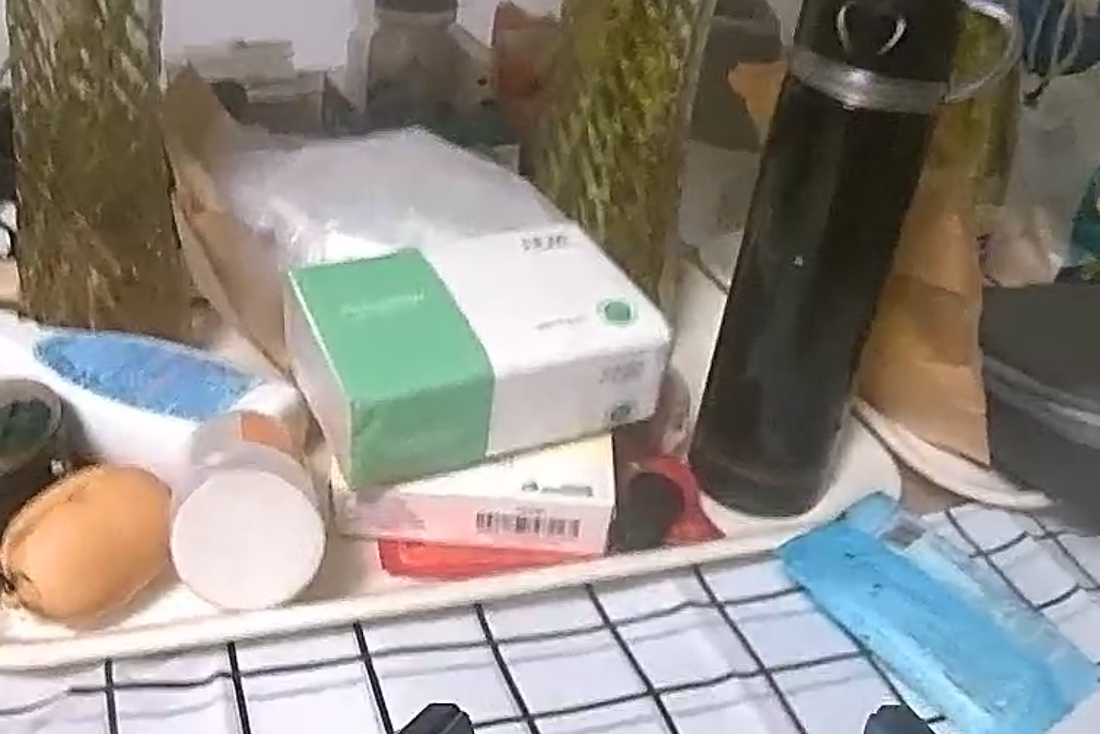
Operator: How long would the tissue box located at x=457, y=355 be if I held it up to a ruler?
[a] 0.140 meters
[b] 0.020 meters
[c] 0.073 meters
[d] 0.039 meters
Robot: [a]
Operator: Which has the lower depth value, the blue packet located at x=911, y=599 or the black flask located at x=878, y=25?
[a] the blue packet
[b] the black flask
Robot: [b]
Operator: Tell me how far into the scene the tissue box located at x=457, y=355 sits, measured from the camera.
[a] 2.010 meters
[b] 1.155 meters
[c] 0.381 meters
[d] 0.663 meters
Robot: [c]
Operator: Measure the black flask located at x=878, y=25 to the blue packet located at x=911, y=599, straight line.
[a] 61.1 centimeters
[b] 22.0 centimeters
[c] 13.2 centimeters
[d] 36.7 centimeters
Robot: [b]
